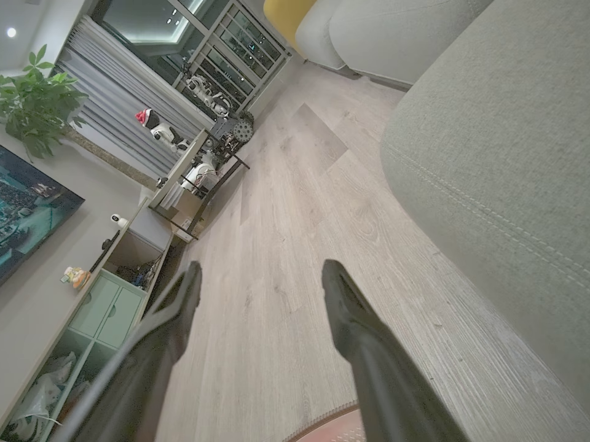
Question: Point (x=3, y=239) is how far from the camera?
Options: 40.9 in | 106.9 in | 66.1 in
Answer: 66.1 in

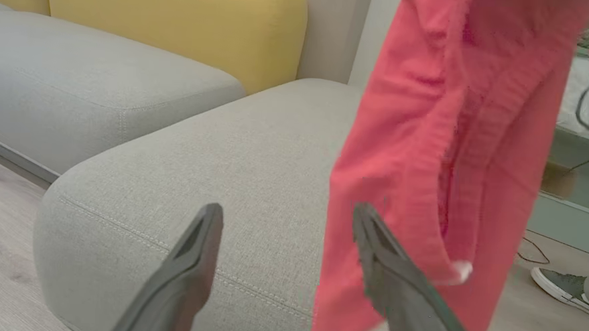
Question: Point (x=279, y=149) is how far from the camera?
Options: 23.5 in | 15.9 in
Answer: 23.5 in

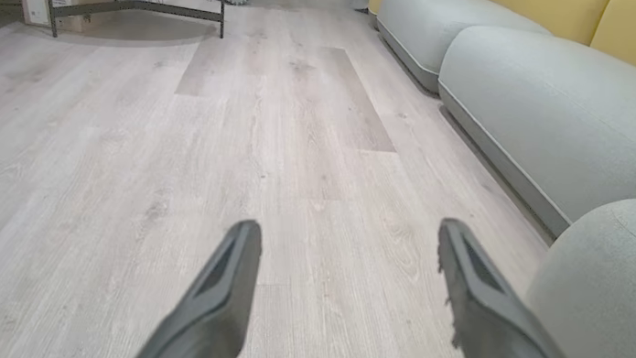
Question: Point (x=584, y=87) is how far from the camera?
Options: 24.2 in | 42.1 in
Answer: 42.1 in

